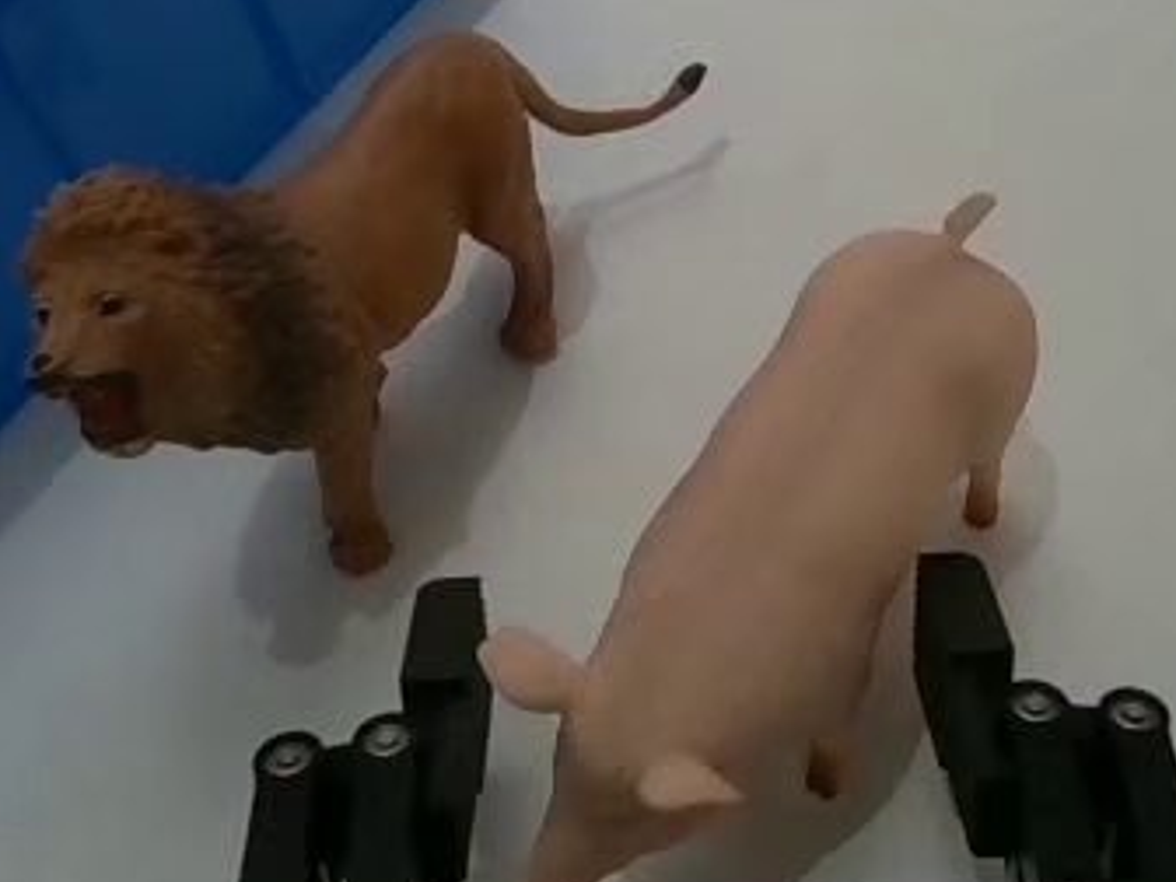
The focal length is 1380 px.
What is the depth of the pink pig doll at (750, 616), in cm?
16.8
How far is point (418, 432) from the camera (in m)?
0.220
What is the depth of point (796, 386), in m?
0.164
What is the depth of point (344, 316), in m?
0.175
